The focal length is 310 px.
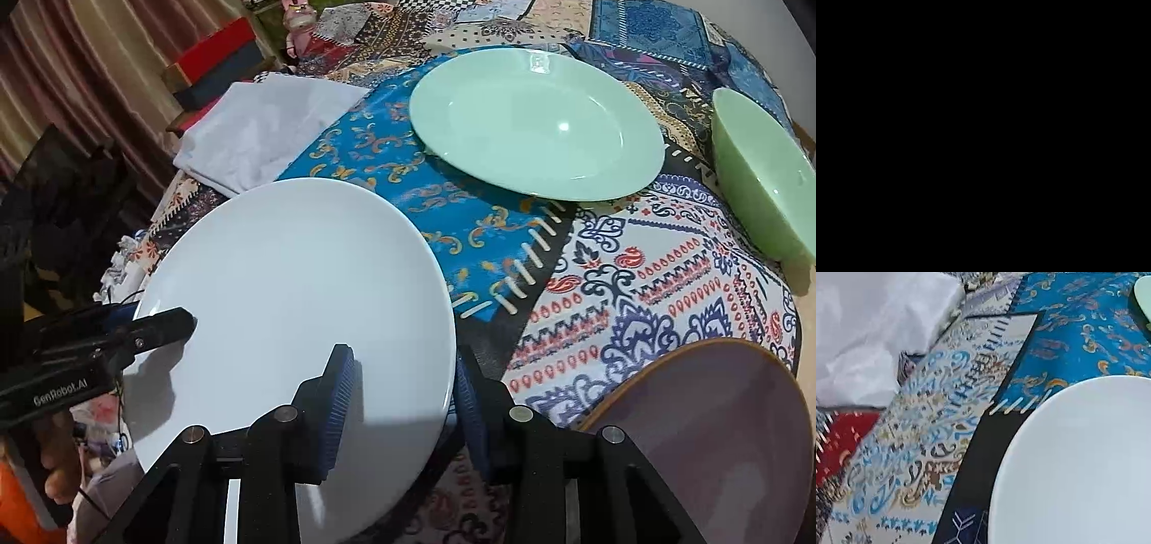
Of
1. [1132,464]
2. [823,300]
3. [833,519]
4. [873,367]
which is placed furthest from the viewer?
[823,300]

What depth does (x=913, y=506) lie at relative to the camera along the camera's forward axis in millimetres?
162

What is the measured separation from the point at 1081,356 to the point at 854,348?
33.1cm

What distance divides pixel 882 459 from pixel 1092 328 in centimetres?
17.7

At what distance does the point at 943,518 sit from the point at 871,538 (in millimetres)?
54

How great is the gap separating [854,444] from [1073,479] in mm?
210

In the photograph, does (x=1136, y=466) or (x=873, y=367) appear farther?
(x=873, y=367)

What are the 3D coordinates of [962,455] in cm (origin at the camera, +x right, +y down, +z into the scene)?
(-1.2, 2.6, 17.3)

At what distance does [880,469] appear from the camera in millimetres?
203

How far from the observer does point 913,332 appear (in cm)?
41.6

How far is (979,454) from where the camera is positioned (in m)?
0.168

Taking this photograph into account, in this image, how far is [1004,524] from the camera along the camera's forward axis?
0.101 metres

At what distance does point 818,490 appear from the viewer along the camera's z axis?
0.841ft

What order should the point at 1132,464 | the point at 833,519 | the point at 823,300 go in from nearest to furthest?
the point at 1132,464
the point at 833,519
the point at 823,300

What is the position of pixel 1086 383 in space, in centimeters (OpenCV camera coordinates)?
(5.0, -1.3, 14.7)

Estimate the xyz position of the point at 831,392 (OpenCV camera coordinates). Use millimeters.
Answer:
(-202, -31, 378)

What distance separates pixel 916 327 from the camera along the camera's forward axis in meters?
0.419

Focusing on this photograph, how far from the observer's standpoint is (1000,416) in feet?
0.604

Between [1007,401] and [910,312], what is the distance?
0.961ft

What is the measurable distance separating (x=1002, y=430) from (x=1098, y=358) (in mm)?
82

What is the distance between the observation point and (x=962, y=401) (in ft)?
0.723

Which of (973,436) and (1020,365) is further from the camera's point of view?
(1020,365)

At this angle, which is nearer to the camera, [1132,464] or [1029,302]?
[1132,464]
